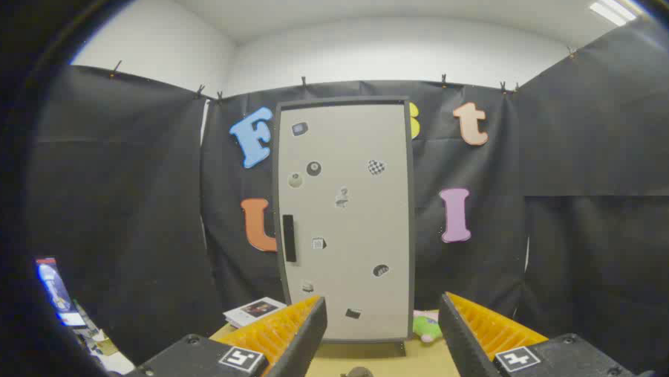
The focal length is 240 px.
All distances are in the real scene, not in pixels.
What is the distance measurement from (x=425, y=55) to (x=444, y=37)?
0.294 m

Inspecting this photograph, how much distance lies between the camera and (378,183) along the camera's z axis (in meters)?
0.571

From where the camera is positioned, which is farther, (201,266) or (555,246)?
(201,266)

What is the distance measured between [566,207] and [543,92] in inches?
26.29

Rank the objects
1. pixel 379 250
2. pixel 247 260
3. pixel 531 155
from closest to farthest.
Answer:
pixel 379 250 → pixel 531 155 → pixel 247 260

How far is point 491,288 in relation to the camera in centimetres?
105.9

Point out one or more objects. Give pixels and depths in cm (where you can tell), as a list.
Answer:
- tall grey shoe cabinet (344, 220): 57.5 cm
- booklet (255, 311): 87.2 cm
- lit screen (55, 291)
- dark vertical handle (288, 239)

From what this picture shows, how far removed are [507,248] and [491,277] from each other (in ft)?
0.724

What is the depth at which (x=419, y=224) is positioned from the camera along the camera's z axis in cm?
119.6

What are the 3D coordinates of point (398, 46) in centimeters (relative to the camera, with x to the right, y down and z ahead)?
(37.9, -114.6, 133.6)

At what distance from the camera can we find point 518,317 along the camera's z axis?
34.66 inches

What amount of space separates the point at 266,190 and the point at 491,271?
137.1 cm

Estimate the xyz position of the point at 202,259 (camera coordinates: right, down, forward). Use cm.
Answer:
(-81.1, 45.5, 120.4)

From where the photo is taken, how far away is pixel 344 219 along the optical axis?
57.5cm

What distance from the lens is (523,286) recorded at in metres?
0.913

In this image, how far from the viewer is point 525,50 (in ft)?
3.569

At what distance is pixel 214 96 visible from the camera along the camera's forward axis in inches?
55.80

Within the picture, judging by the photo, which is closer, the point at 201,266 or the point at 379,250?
the point at 379,250
